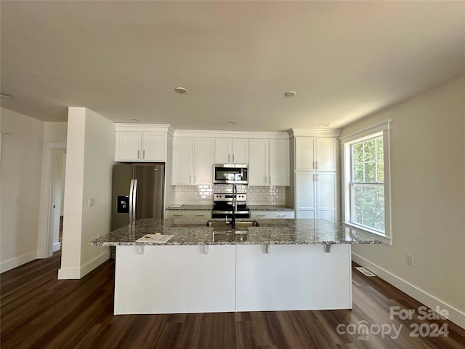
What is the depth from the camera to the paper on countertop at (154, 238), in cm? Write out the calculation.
Opposite edges: (135, 242), (173, 235)
Physical span across the line of sight ≈ 34.9 cm
Span in pixels = sqrt((173 - 135)^2 + (242 - 235)^2) = 39 px
Focal length ≈ 210 px
Depth = focal length * physical span / span in pixels = 210 * 34.9 / 39 = 187.9 cm
